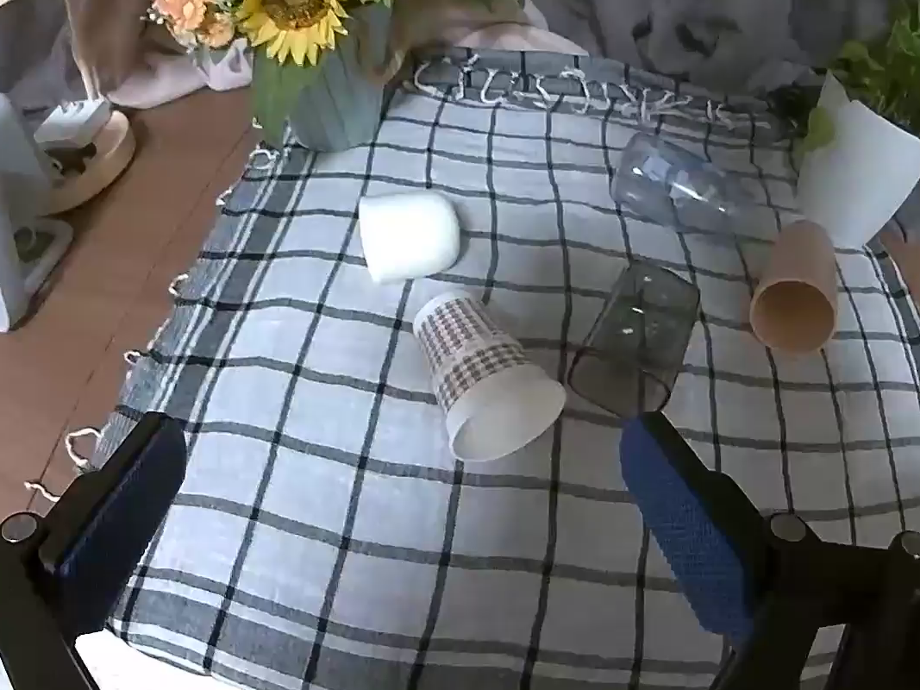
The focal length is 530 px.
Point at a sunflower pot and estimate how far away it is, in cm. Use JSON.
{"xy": [339, 109], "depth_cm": 49.7}
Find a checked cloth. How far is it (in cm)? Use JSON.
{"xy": [329, 565], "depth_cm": 27.2}
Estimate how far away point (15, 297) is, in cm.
38.6
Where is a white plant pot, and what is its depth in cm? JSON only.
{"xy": [856, 180], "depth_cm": 36.2}
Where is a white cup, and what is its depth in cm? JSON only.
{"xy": [497, 398], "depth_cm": 27.2}
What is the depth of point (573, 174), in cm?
49.4
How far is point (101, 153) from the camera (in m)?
0.528
